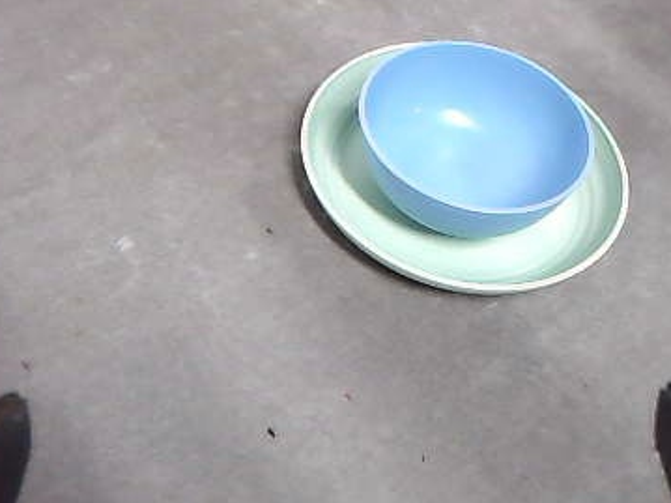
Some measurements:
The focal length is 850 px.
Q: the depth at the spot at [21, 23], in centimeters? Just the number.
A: 56.1
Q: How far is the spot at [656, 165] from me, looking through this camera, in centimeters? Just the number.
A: 56.1
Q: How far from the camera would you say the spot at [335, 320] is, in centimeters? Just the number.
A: 45.5
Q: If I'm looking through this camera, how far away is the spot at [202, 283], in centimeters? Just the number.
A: 45.8
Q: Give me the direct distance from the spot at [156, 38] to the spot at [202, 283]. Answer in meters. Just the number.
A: 0.203
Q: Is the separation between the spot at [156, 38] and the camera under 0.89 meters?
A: yes
